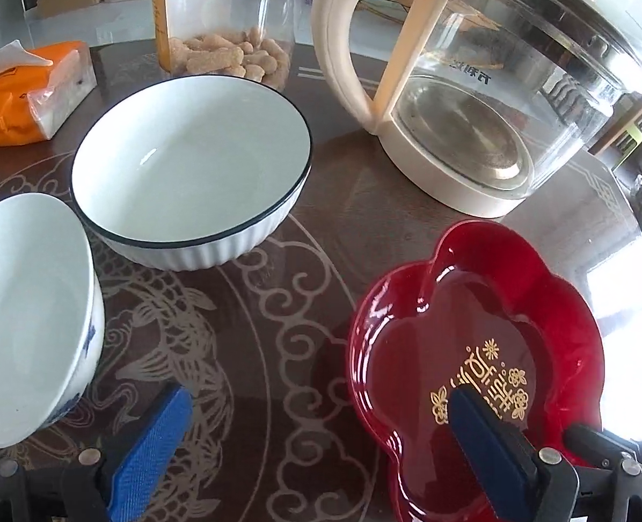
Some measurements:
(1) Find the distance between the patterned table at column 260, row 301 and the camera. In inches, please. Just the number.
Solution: 6.5
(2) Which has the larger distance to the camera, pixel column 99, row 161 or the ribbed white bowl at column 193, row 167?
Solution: ribbed white bowl at column 193, row 167
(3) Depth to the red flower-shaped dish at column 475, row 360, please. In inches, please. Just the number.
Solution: 6.4
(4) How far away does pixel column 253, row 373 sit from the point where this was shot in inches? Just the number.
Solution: 5.9
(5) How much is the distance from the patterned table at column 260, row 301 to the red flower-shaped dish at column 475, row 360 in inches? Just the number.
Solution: 4.8
